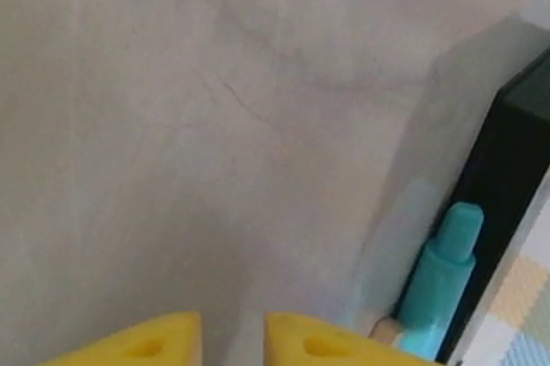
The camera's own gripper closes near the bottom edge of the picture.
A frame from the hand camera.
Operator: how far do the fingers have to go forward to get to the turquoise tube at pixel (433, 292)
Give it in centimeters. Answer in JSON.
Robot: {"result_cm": 26.0}
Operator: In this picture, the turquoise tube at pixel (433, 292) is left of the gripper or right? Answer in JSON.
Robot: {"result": "right"}
